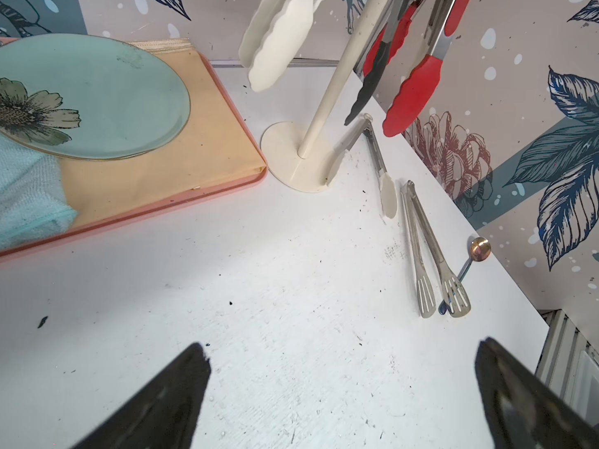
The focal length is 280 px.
What's the vertical misalignment between the gripper heading and the teal plate @ [107, 93], seen in the wrist cam? Round it.
Answer:
up: 4cm
In this image, how far are the gripper's fingertips from the pink tray @ [159, 208]? Round it.
Answer:
31cm
how far ahead along the gripper direction is the teal plate @ [107, 93]
Round it.
Answer:
31cm
Tell me which way, left or right, the TCP should go for the teal plate @ [107, 93].
Answer:
left
